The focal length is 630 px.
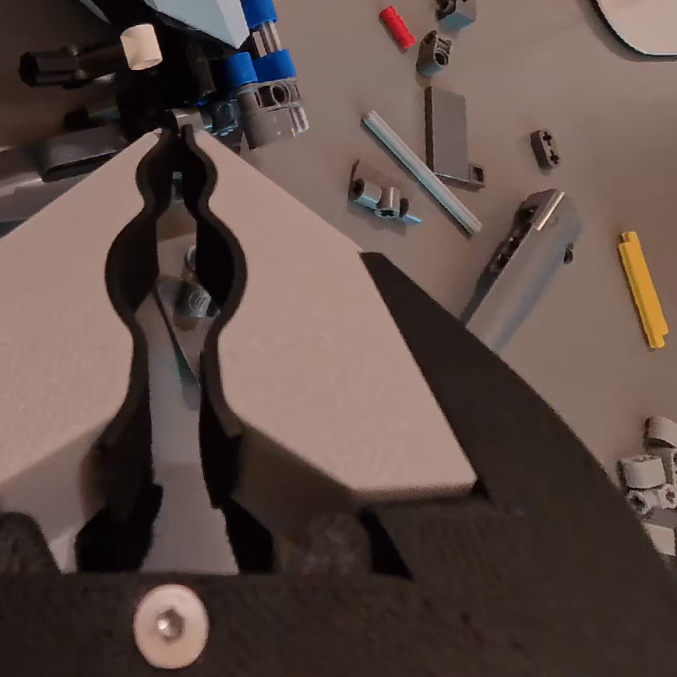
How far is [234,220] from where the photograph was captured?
0.099 meters

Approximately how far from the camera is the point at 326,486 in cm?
7.1

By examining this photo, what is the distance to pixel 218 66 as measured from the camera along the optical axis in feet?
0.480

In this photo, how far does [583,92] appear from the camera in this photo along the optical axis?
272mm

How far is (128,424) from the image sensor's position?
71mm

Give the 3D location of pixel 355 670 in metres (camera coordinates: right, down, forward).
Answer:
(0.000, 0.024, 0.056)

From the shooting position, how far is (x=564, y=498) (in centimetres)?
7.6

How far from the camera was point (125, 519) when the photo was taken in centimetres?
15.1

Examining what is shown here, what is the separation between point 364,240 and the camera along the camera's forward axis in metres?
0.201

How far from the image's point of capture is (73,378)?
72 mm
